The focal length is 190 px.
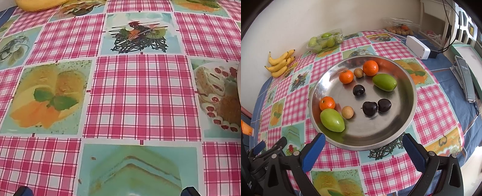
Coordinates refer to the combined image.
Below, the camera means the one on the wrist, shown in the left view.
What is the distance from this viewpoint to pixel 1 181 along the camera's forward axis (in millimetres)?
164

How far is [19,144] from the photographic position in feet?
0.624

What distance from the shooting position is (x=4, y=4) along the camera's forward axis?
0.488 metres

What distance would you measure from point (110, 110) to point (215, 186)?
0.439ft

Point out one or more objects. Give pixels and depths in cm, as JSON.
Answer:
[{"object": "checked tablecloth", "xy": [143, 98], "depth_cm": 20.9}]

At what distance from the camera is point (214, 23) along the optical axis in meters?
0.290

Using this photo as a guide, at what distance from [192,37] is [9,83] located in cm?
29.4

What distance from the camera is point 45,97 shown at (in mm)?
227

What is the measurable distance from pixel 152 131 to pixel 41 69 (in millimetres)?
185

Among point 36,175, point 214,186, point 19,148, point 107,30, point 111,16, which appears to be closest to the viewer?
point 214,186

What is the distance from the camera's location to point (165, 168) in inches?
6.25

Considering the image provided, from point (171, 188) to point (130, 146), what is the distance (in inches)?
2.23

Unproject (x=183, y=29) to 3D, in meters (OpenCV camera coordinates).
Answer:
(0.103, -0.116, 0.281)

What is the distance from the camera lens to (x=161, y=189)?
14.7 cm

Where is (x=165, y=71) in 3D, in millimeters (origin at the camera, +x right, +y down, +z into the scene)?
(56, -34, 228)

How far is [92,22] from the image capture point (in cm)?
31.7

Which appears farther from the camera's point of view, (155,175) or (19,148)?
(19,148)

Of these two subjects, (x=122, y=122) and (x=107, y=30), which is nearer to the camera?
(x=122, y=122)
